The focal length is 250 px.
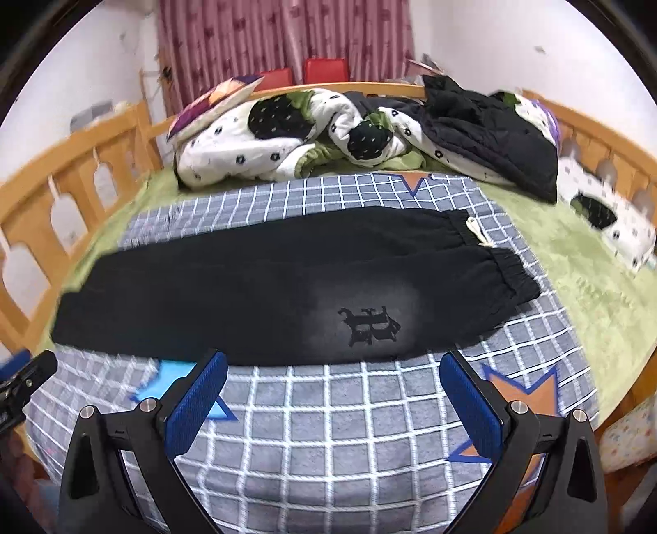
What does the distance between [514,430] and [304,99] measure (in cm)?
74.0

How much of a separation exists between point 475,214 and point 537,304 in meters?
0.25

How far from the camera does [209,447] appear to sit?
0.20m

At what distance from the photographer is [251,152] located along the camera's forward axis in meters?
0.57

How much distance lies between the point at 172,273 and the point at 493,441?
1.624 feet

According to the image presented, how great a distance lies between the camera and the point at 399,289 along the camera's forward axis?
0.33 metres

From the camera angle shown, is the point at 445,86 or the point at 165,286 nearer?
the point at 165,286

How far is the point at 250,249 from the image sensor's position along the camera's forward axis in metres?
0.44

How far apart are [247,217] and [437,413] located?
0.51 metres

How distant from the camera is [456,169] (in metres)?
0.65

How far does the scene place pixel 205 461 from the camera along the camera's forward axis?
0.19 meters

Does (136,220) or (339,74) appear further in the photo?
(339,74)

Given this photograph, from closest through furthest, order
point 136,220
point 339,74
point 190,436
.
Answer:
point 190,436, point 136,220, point 339,74

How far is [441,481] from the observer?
172 mm

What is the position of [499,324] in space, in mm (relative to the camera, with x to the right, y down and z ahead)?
(234, 63, 299)

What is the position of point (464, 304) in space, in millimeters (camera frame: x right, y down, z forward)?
(173, 32, 303)

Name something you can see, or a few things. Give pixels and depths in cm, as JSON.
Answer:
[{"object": "waistband", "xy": [509, 267], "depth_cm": 31.5}, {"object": "printed emblem", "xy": [368, 327], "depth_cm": 29.4}, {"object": "crumpled quilt", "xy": [288, 136], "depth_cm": 58.9}, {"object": "grey checked blanket", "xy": [349, 431], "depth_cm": 22.3}, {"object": "black jacket", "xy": [493, 132], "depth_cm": 56.7}]

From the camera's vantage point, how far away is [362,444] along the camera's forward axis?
212 millimetres
